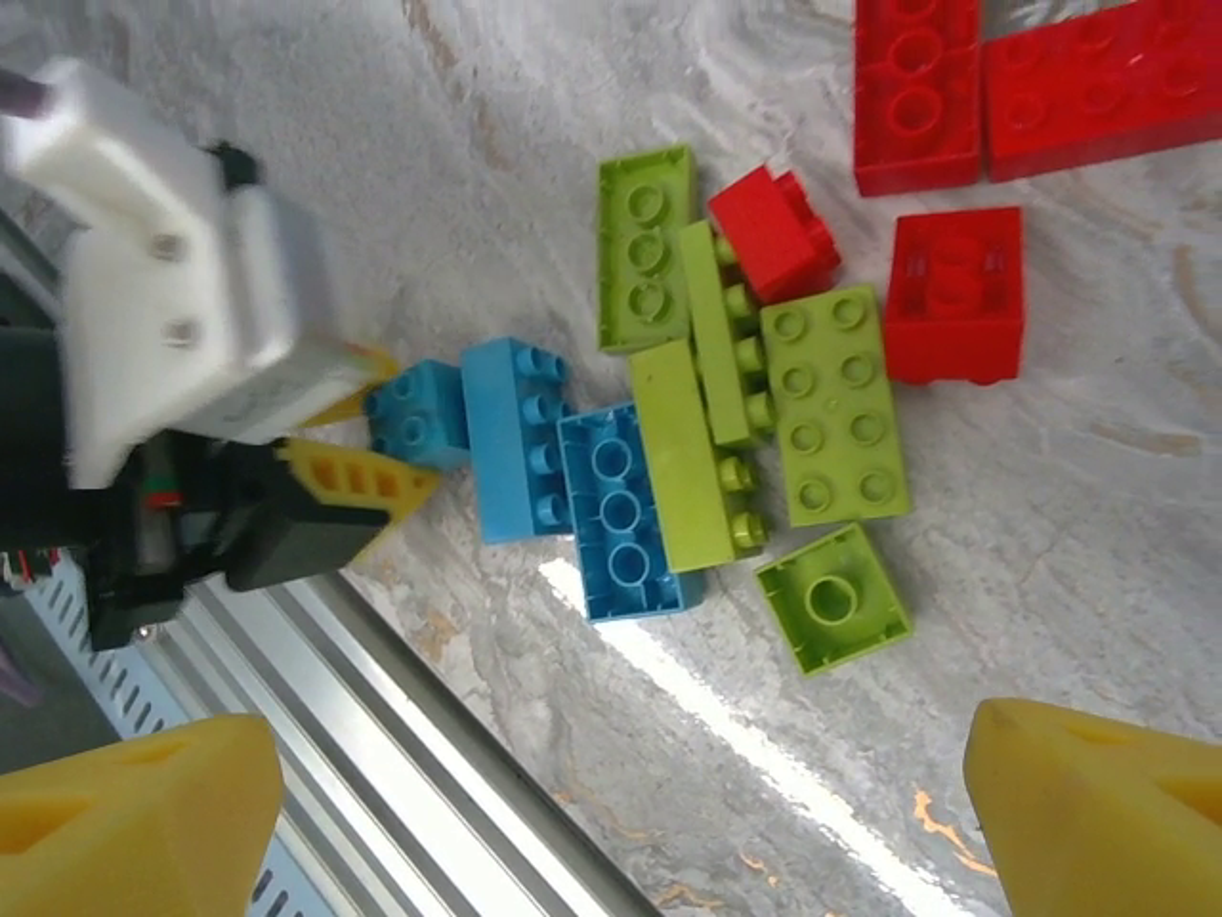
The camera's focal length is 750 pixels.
The true width of the small green brick @ 833,600 is 3.2 centimeters.
The z-distance from the camera to the small red studded plastic brick @ 919,119 is 20.0 centimeters.
